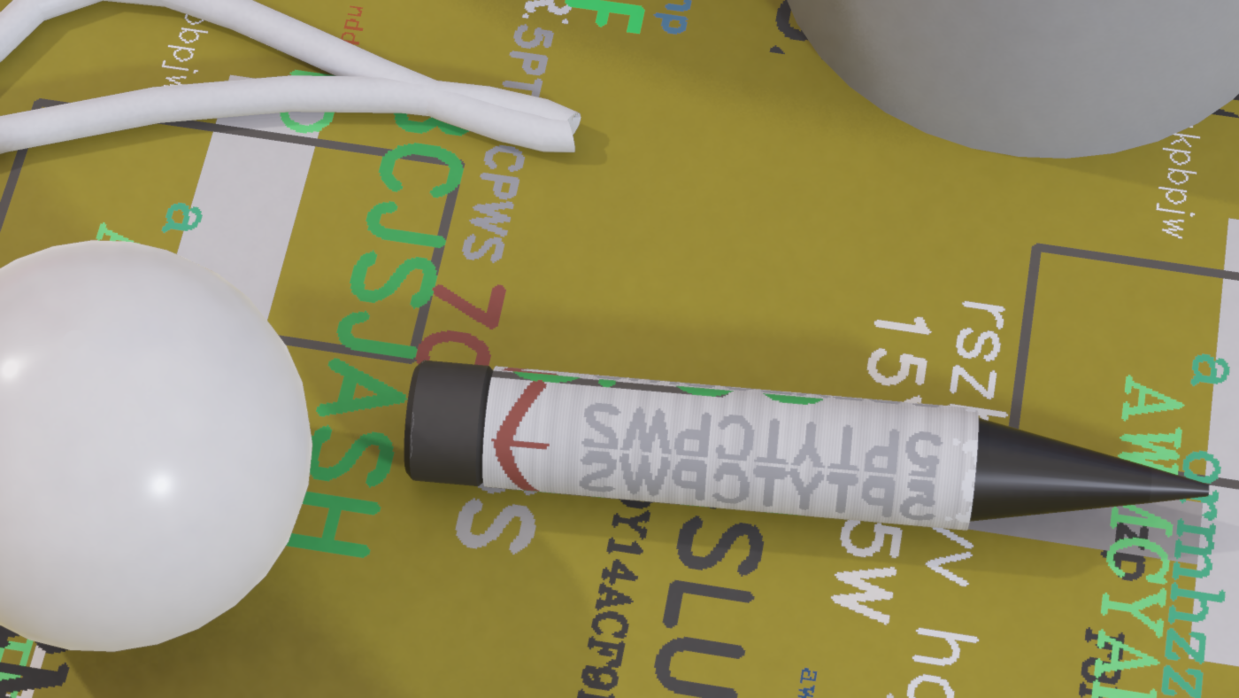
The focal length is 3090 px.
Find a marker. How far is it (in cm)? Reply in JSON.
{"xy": [753, 450], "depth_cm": 44.1}
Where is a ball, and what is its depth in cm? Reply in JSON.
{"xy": [139, 445], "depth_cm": 40.2}
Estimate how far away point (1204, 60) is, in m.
0.475
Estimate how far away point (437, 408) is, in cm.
44.4
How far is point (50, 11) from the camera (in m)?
0.498
